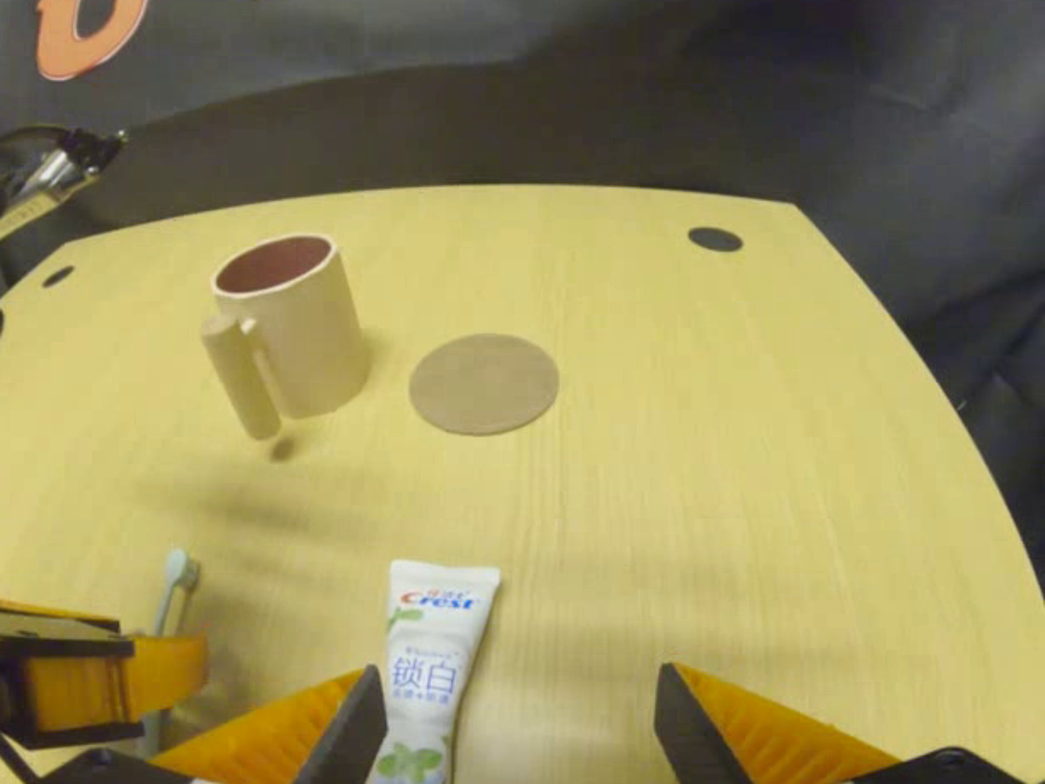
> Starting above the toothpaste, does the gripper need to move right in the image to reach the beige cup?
No
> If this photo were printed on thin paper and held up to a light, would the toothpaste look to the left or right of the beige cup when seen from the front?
Right
